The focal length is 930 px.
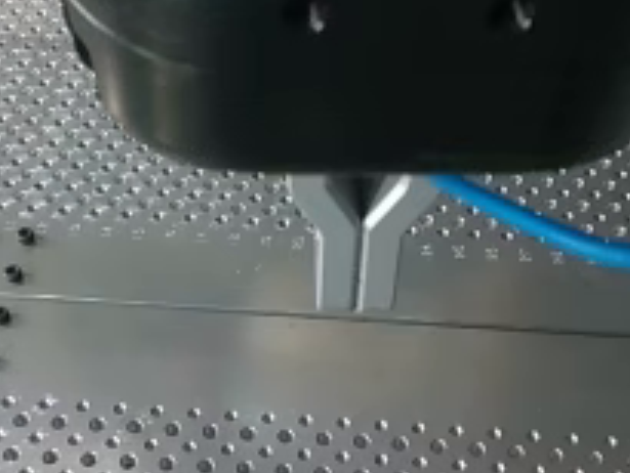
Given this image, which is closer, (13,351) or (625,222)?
(13,351)

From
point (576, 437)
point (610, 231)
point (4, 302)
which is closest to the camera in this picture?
point (576, 437)

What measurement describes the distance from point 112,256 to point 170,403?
11.1 centimetres

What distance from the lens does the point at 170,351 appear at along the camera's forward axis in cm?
52.1

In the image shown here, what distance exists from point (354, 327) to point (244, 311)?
6.5 cm

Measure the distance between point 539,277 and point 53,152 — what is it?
32.5cm

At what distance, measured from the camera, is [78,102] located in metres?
0.653

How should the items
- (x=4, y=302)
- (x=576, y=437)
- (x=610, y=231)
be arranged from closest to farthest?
(x=576, y=437) < (x=4, y=302) < (x=610, y=231)

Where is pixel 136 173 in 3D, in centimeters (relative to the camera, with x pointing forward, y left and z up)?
(61.1, 11.7, 4.1)

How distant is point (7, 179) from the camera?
1.979ft

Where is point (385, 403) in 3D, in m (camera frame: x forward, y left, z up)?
(0.506, -0.038, -0.091)

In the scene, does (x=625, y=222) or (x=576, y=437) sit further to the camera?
(x=625, y=222)

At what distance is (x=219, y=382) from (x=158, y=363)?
3.7cm

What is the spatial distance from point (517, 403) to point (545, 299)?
0.253 ft

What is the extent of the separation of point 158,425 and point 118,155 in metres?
0.208

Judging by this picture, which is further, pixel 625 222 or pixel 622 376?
pixel 625 222

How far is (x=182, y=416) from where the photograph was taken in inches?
19.50

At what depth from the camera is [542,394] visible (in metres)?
0.515

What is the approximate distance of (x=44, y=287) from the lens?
54.7 centimetres

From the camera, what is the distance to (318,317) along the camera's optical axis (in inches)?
21.36

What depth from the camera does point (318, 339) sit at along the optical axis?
0.532 m

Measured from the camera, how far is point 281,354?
1.719ft

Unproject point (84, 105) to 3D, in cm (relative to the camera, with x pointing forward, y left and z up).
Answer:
(65.2, 16.2, 9.2)
